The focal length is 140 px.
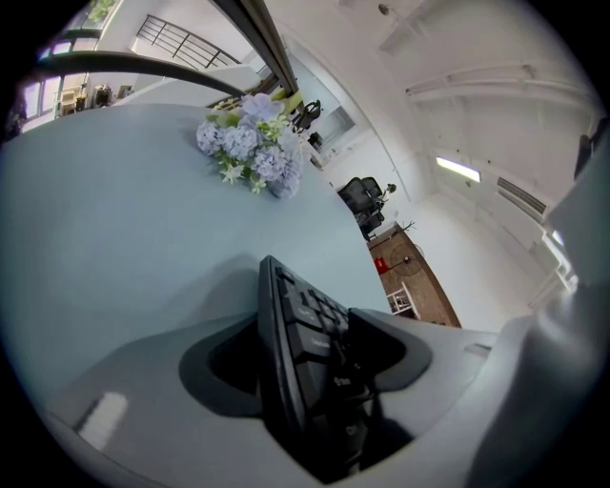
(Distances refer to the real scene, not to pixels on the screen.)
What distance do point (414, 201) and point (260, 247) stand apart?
5.104 m

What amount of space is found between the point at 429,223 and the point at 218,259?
4.608 metres

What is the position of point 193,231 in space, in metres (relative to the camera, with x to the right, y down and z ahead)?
(-0.091, -0.010, 0.097)

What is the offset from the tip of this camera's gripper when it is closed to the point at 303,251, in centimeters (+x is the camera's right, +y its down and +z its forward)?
(-1.3, -4.2, 9.7)

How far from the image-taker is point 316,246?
25.0 cm

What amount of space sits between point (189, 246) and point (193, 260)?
12 mm

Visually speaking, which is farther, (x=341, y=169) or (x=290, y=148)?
(x=341, y=169)

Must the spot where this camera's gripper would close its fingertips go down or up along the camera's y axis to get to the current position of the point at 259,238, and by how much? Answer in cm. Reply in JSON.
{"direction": "up", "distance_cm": 5.8}

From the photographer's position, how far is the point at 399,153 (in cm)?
300.4

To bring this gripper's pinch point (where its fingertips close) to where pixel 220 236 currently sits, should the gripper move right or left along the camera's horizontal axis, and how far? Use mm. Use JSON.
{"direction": "left", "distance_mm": 84}

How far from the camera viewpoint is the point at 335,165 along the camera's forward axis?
3509 millimetres

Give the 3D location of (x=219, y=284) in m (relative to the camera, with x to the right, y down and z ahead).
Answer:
(-0.065, 0.031, 0.094)

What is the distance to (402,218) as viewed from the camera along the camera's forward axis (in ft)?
12.764

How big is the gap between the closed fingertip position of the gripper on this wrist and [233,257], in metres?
0.083

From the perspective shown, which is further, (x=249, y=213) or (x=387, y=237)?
(x=387, y=237)

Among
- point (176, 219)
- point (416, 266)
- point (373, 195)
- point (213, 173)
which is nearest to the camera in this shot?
point (176, 219)

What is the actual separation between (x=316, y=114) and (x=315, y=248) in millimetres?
1576

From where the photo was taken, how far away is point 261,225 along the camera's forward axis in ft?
0.546

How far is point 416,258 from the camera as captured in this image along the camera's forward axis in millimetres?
3043

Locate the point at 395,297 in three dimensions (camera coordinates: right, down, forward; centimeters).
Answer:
(161.7, 100.8, 231.3)

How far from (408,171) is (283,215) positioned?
179.52 inches

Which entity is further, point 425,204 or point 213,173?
point 425,204

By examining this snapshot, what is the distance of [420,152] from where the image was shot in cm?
286.8

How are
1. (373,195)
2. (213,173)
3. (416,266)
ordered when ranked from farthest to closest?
(416,266) > (373,195) > (213,173)

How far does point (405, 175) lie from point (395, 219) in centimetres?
140.1

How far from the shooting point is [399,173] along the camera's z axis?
3319mm

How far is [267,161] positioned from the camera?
0.534 feet
